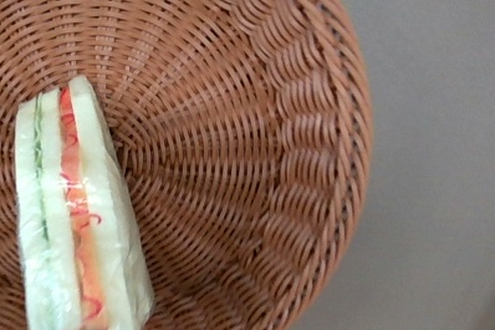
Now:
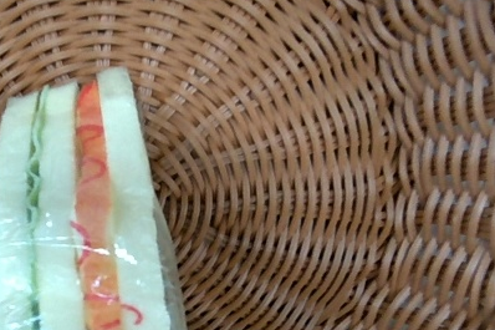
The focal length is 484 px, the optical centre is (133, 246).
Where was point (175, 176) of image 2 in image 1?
[131, 136]
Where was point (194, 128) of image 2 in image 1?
[136, 103]
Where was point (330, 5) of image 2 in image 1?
[209, 9]
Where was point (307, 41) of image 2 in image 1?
[198, 35]
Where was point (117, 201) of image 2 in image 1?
[83, 157]
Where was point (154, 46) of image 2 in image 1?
[102, 57]
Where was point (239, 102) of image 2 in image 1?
[161, 82]
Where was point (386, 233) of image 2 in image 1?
[279, 150]
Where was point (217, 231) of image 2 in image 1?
[164, 167]
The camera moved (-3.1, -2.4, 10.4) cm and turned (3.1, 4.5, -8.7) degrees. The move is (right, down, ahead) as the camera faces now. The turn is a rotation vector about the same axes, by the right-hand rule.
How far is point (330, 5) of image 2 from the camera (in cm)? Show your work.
Same point in image 1: (209, 9)
Lens distortion: small
With the camera's turn undone = (209, 9) rotated by (-3.1, -4.5, 8.7) degrees = (201, 54)
Shift in x = 201 - 330 = -129 px
Pixels from centre = 201 - 133 = 68 px
Depth = (focal length · move right - pixels from centre · move ahead) / shift = (484 · (-3.1) - 68 · 10.4) / (-129) = (-1500.4 - 707.2) / (-129) = -2207.6 / (-129) = 17.1 cm
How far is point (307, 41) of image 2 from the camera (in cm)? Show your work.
Same point in image 1: (198, 35)
Lens distortion: small
With the camera's turn undone = (198, 35) rotated by (-3.1, -4.5, 8.7) degrees = (187, 76)
Shift in x = 187 - 307 = -120 px
Pixels from centre = 187 - 133 = 54 px
Depth = (focal length · move right - pixels from centre · move ahead) / shift = (484 · (-3.1) - 54 · 10.4) / (-120) = (-1500.4 - 561.6) / (-120) = -2062 / (-120) = 17.2 cm
